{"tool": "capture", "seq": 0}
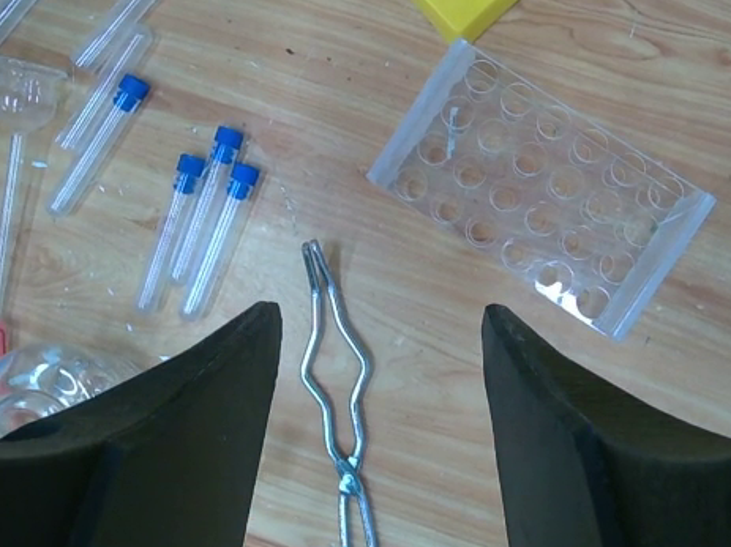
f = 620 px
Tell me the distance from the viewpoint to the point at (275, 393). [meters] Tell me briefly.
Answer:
The scene depth at the point at (275, 393) is 0.319 metres.
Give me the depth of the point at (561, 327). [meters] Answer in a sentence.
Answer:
The distance from the camera to the point at (561, 327) comes out to 0.295 metres.
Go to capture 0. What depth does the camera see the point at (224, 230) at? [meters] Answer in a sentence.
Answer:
By my estimate, the point at (224, 230) is 0.320 metres from the camera.
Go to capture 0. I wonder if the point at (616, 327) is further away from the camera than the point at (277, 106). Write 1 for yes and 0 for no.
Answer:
0
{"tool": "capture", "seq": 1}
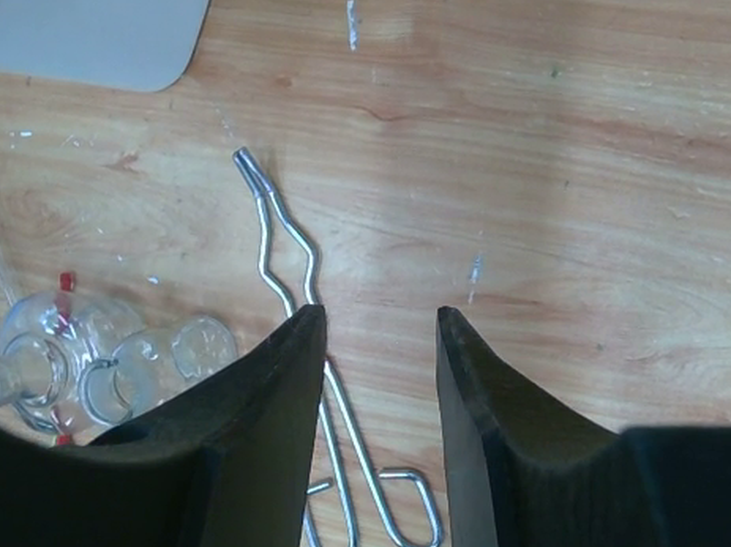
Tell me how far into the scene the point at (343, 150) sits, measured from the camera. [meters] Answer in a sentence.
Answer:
In camera coordinates, the point at (343, 150) has a depth of 0.325 metres.
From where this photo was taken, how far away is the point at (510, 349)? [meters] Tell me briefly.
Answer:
The point at (510, 349) sits 0.311 metres from the camera.
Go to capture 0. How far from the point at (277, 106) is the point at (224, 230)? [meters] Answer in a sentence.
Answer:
The point at (224, 230) and the point at (277, 106) are 0.069 metres apart.
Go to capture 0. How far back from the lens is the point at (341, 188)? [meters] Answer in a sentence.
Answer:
Measured from the camera, the point at (341, 188) is 0.310 metres away.
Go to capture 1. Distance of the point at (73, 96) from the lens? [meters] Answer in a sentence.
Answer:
The distance from the camera to the point at (73, 96) comes out to 0.375 metres.
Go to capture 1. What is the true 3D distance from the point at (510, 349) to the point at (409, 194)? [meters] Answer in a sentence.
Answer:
distance from the point at (510, 349) to the point at (409, 194) is roughly 0.095 metres
